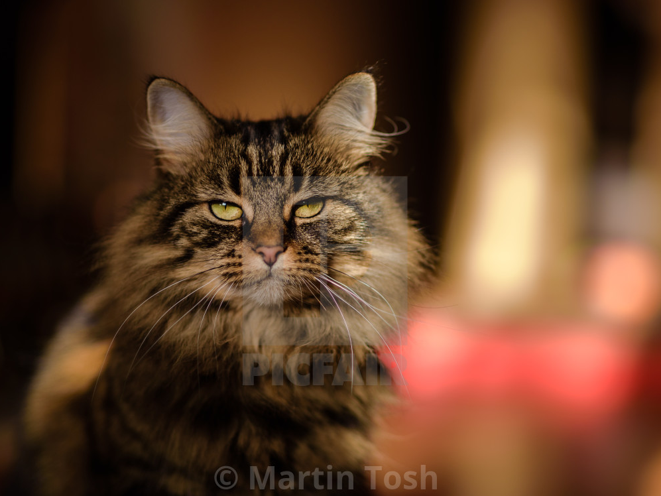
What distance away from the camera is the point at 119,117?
2.60 feet

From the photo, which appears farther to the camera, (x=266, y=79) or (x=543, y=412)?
(x=543, y=412)

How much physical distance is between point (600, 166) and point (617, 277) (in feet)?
2.00

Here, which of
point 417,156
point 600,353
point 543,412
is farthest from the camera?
point 600,353

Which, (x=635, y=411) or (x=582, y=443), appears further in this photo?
(x=635, y=411)

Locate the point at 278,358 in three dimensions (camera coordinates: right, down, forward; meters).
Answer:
(-0.07, 0.15, 0.61)

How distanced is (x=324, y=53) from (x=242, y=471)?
1.97 ft

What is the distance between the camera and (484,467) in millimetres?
1143

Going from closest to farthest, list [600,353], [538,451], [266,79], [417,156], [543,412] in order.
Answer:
[266,79] < [417,156] < [538,451] < [543,412] < [600,353]

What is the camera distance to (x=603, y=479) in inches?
42.5

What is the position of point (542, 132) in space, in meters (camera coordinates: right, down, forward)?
(1.12, -0.61, 2.36)

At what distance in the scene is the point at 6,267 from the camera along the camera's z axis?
1135 mm

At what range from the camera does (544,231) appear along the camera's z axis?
231cm

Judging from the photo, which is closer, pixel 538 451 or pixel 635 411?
pixel 538 451

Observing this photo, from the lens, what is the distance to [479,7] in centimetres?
212

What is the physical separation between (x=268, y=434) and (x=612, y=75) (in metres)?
2.81

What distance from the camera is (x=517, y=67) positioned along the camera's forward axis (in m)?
2.29

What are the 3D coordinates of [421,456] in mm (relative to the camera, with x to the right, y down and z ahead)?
(217, 498, 1058)

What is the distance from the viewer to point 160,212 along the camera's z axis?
60 centimetres

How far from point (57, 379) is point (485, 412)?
1.45 m

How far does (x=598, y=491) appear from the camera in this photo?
3.31 ft

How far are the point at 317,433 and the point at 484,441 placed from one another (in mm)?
925

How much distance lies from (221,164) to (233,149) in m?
0.03
